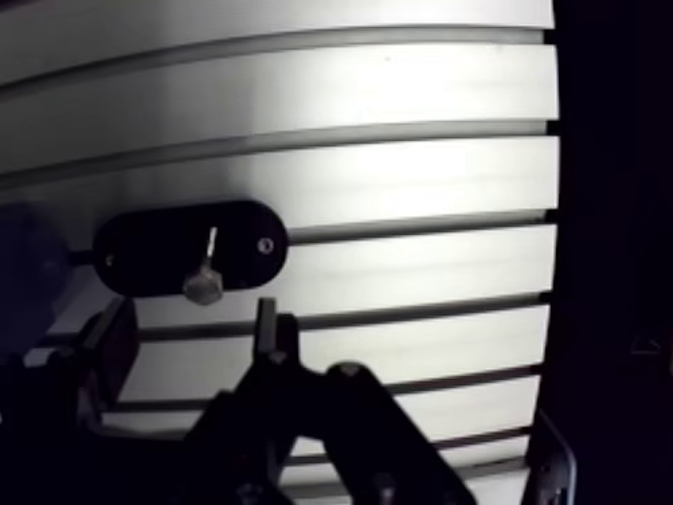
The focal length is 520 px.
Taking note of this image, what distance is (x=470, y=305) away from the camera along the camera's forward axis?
294 mm

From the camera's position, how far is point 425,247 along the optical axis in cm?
27.3

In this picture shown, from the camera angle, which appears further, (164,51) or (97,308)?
(97,308)

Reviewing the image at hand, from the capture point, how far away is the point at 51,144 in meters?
0.237

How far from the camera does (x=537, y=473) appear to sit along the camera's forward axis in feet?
1.071

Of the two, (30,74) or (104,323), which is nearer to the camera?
(104,323)

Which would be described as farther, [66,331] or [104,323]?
[66,331]

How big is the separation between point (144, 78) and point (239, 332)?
14.7 cm

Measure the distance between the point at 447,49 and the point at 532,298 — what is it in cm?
15.3

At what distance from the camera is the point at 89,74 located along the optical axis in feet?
0.769

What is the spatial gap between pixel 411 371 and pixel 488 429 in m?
0.076

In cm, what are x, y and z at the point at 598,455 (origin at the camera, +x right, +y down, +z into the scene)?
(100.2, 74.7, 164.5)

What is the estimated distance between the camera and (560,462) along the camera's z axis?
1.060ft

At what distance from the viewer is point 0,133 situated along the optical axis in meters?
0.231

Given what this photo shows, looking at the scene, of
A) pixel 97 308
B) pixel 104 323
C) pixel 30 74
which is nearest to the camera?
pixel 104 323

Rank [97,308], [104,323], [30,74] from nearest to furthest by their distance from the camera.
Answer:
[104,323] → [30,74] → [97,308]

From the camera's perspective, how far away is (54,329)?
268mm

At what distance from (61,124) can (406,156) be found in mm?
180

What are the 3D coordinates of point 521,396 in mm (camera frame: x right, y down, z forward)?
(122, 92, 310)

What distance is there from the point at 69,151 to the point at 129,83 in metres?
0.049

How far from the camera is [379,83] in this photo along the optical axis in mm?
244

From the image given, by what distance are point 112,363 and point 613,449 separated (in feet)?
6.595

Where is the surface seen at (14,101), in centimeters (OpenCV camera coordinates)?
(-17.0, -8.3, 22.7)
